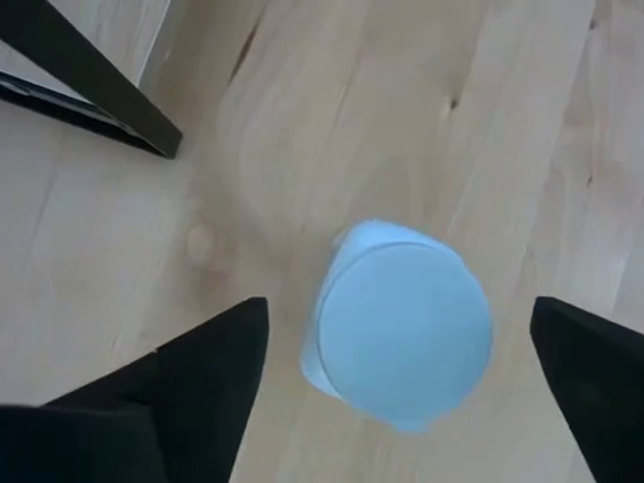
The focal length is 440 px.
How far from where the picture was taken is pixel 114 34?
0.128 meters

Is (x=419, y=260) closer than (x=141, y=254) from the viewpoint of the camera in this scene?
Yes

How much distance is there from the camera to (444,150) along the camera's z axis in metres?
0.181

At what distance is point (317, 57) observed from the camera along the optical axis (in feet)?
0.587

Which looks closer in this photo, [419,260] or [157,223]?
[419,260]

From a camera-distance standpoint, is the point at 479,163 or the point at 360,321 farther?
the point at 479,163

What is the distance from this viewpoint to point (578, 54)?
18.6 cm

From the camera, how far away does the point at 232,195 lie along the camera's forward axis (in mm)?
176

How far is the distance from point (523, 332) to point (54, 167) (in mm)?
200

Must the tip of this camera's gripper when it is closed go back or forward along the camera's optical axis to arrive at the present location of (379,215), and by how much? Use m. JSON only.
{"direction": "forward", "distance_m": 0.071}

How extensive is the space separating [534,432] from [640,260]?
0.092 metres

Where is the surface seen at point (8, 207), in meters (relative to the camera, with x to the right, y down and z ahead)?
(-0.116, -0.013, 0.171)

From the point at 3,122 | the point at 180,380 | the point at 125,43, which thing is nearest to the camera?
the point at 180,380

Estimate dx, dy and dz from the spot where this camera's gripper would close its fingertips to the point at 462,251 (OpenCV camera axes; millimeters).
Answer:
(40, -16, 72)

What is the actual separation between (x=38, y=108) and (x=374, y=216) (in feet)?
0.440

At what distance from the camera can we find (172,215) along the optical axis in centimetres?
17.4

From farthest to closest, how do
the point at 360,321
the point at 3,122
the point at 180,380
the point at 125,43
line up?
the point at 3,122 → the point at 125,43 → the point at 360,321 → the point at 180,380

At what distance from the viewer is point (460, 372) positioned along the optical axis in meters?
0.094

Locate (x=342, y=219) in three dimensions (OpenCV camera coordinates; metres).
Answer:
(0.009, -0.009, 0.178)

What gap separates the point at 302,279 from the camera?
17.6 centimetres

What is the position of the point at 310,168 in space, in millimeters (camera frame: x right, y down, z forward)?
(-4, -30, 178)

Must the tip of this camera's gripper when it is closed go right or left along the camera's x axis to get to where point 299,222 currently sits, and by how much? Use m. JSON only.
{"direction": "left", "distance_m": 0.028}

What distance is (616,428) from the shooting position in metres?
0.071

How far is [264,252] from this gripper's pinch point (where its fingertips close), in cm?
8.1

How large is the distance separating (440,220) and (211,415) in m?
0.129

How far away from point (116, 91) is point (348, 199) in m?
0.092

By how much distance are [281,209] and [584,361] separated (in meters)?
0.123
